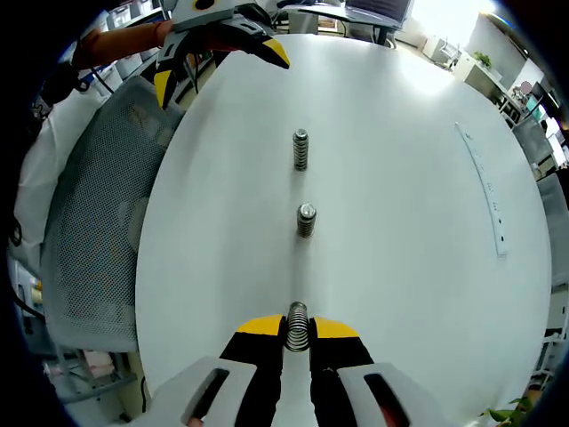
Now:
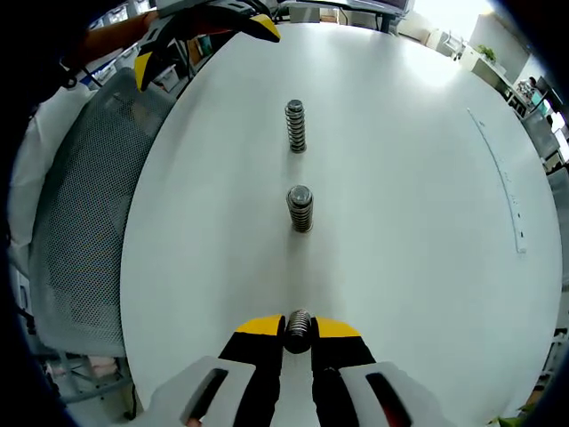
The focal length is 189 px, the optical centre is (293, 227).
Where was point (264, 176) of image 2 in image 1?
[272, 190]
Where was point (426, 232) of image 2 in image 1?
[410, 238]
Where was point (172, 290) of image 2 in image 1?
[189, 288]
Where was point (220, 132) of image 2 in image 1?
[231, 148]
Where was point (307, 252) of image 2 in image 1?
[309, 254]
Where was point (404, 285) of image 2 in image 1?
[390, 282]
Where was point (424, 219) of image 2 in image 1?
[409, 226]
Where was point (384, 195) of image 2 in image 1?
[374, 206]
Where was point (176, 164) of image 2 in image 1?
[190, 175]
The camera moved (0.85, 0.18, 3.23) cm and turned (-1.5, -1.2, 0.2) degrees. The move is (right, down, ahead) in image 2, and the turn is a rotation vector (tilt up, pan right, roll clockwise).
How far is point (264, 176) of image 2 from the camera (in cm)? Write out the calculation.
Match in image 1: (272, 190)
Lens distortion: small
Corrected for the turn = (272, 190) rotated by (1.5, 1.2, -0.2) degrees = (276, 185)
Shift in x = 276 - 264 = 12 px
Pixels from centre = 276 - 293 = -17 px
Depth = (focal length * move right - pixels from centre * move ahead) / shift = (189 * 0.85 - (-17) * 3.23) / 12 = (160.65 - (-54.91)) / 12 = 215.56 / 12 = 18.0 cm
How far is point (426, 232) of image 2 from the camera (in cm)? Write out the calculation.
Match in image 1: (410, 238)
Lens distortion: too large to triangulate
Depth ≈ 15.0 cm
